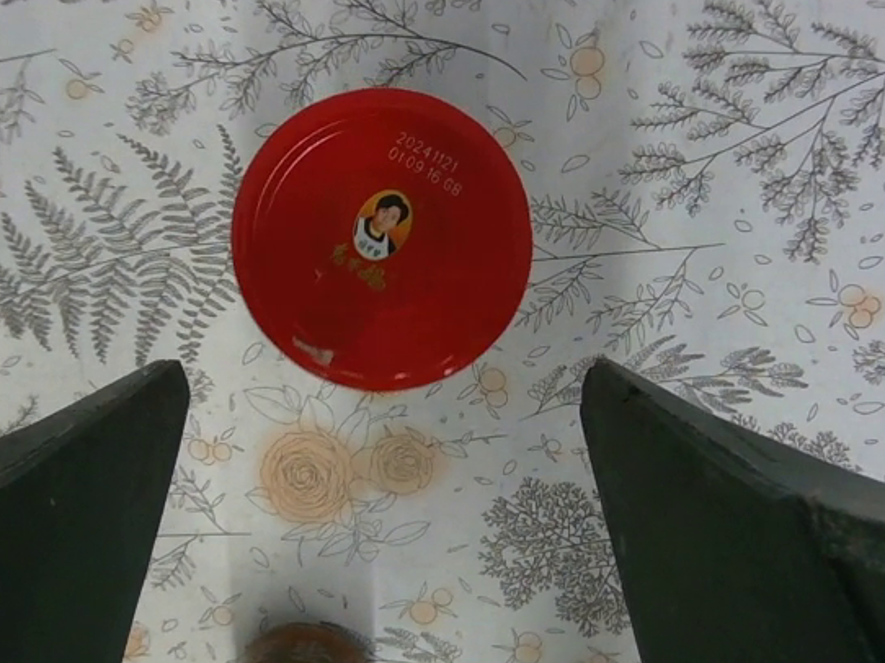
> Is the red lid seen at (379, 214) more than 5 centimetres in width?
Yes
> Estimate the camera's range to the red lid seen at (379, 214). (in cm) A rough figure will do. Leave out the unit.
15
